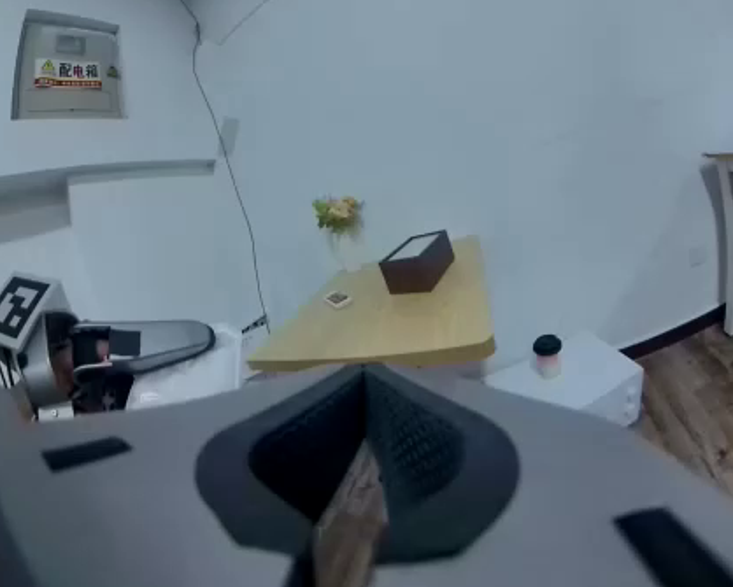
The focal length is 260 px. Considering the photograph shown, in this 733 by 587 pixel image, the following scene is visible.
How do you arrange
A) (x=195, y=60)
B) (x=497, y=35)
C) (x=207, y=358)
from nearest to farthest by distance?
(x=207, y=358) < (x=497, y=35) < (x=195, y=60)

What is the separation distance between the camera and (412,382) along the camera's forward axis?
98 mm

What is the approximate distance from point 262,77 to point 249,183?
0.519 metres

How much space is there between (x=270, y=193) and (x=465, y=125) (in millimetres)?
891

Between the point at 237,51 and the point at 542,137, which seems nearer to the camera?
the point at 542,137

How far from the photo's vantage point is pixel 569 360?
0.801 metres

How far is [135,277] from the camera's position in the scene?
80.6cm

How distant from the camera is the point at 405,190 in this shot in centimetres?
91.2

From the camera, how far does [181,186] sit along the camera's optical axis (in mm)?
959

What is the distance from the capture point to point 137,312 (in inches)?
31.64

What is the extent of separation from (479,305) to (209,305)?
1069 millimetres

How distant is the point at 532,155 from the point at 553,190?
137 mm

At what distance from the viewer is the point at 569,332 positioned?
0.895 m

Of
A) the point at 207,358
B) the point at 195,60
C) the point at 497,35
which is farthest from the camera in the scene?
the point at 195,60

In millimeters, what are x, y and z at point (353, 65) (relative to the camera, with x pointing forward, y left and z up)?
(768, 47, 856)

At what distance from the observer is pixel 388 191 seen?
0.938 metres

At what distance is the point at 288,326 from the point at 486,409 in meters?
0.743

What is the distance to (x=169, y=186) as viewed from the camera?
913 mm

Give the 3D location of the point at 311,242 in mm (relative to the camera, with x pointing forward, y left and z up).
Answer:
(1154, 248, 223)

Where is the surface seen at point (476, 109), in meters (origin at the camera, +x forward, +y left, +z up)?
(0.705, -0.376, 0.593)

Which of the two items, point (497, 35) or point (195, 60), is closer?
point (497, 35)

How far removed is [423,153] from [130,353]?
94.2 cm

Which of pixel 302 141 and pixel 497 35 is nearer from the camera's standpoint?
pixel 497 35
